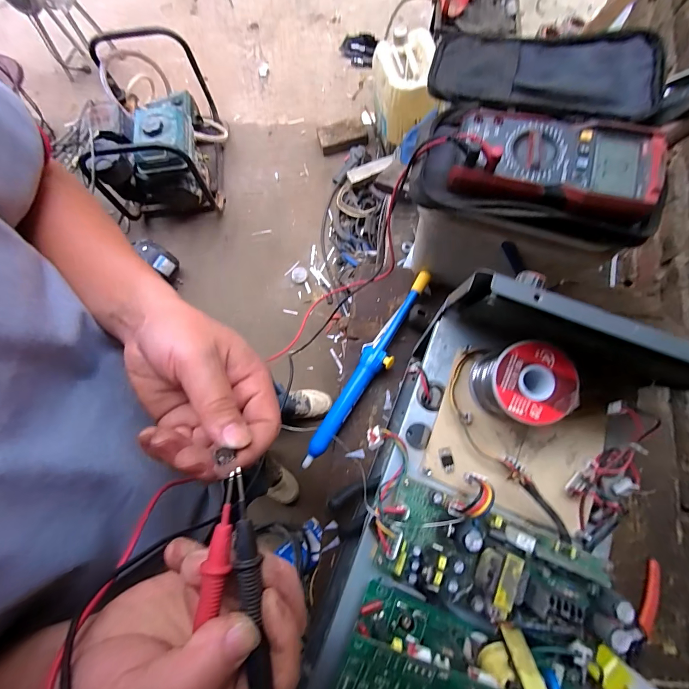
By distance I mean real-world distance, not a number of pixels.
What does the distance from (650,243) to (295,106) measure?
1620mm

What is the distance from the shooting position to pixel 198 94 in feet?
5.795

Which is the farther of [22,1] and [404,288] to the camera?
[22,1]

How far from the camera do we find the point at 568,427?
31.6 centimetres

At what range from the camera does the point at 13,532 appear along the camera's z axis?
191mm

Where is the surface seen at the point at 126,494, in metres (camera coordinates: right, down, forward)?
(-0.161, 0.111, 0.263)

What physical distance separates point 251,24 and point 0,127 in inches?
90.51

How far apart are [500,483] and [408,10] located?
242.4cm

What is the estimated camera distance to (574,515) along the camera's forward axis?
0.971ft

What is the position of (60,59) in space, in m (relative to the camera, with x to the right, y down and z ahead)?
(-1.183, -1.190, 1.488)

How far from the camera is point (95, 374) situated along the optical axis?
0.259m

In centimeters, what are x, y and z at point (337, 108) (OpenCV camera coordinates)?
(-3.4, -110.4, 167.1)

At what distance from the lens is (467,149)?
0.308 m

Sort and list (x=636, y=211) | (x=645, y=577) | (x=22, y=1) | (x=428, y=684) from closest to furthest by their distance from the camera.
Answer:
(x=428, y=684) < (x=636, y=211) < (x=645, y=577) < (x=22, y=1)

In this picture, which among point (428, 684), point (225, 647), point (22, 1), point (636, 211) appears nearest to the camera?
point (225, 647)

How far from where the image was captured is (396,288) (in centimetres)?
54.8

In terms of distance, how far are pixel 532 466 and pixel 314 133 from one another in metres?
1.566

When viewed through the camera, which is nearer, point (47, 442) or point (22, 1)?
point (47, 442)

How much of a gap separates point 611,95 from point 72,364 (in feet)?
1.688

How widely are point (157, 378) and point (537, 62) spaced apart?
0.456 metres

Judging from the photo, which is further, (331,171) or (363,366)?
(331,171)

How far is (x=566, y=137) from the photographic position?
1.025ft

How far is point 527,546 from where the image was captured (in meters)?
0.258
